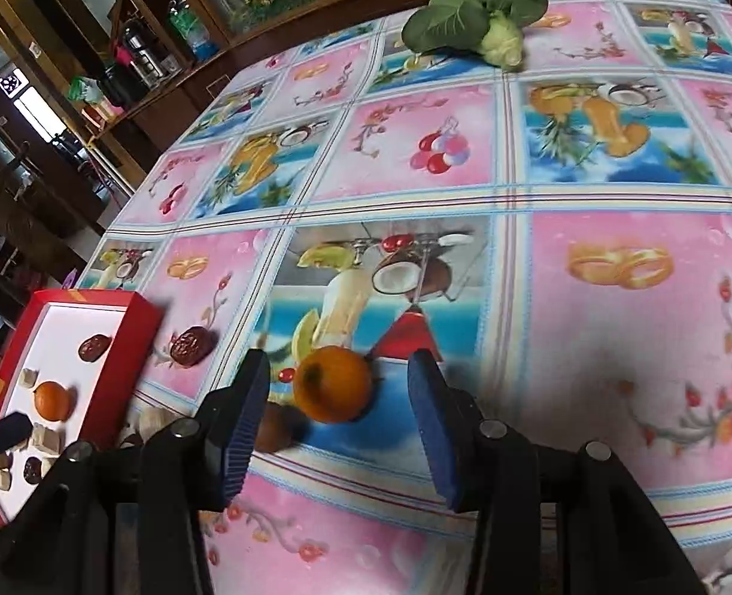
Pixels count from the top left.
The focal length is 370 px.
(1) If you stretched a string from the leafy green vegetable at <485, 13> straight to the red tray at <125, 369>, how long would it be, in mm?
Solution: Roughly 387 mm in a straight line.
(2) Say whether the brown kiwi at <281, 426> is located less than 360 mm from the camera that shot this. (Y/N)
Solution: Y.
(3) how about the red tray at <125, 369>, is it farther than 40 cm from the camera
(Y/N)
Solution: N.
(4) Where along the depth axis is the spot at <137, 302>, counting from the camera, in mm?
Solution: I'd estimate 222 mm.
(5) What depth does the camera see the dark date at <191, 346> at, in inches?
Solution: 7.8 in from the camera.
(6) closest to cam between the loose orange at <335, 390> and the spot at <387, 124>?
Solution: The loose orange at <335, 390>, by the look of it.
